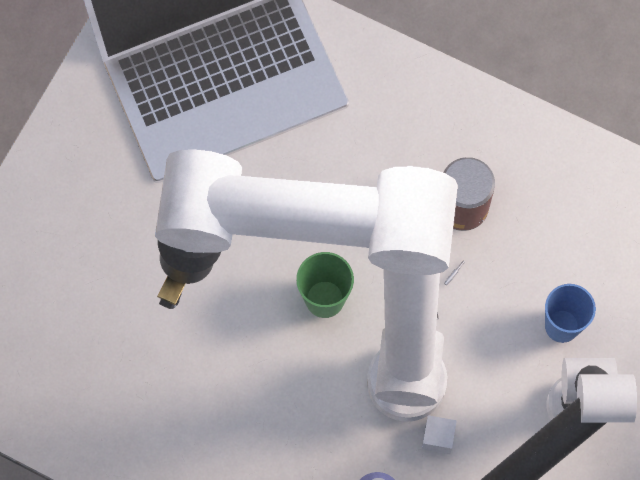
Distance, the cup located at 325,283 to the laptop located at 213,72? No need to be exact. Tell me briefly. Estimated: 0.4 meters.
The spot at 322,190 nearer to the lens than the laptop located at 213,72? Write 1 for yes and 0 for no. 1
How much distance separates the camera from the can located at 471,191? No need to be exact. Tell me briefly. Close to 2.7 meters.
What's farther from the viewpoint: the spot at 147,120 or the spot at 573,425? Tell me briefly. Looks like the spot at 147,120.
